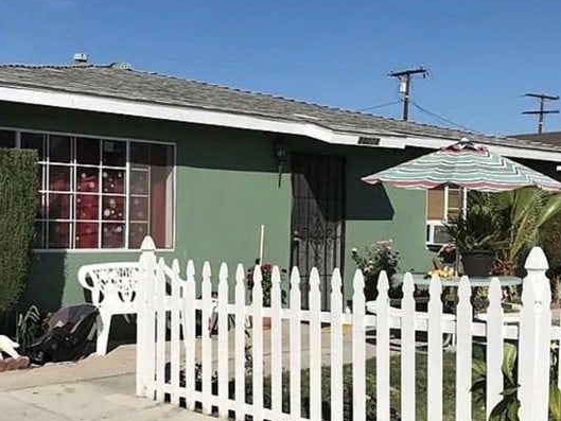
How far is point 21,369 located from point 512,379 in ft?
16.7

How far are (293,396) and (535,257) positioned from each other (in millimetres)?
1983

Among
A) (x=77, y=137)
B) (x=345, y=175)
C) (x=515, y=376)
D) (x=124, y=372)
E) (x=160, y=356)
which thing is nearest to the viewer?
(x=515, y=376)

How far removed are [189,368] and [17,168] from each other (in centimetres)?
291

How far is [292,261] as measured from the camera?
1175 centimetres

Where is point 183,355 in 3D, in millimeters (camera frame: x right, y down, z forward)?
(-946, 1427, 8292)

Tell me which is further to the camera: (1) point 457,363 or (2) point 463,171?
(2) point 463,171

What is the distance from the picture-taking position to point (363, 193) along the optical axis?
1241 cm

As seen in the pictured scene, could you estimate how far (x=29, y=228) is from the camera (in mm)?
8183

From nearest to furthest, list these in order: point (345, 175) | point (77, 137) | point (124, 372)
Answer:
1. point (124, 372)
2. point (77, 137)
3. point (345, 175)

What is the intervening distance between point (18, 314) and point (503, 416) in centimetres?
579

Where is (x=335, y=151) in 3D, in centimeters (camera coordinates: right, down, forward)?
(78, -84, 1204)

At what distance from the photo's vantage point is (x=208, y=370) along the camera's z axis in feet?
20.7

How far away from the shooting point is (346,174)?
40.0 feet

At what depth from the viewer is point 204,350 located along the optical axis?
20.7 feet

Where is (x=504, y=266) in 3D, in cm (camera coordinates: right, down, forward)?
(307, 77, 1155)

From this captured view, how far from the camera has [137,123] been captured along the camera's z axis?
9870 millimetres

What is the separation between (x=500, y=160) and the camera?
981 cm

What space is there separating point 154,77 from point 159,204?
3.71 metres

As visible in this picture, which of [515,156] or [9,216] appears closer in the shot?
[9,216]

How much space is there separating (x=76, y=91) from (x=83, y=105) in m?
0.16

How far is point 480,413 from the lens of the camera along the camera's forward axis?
604 centimetres
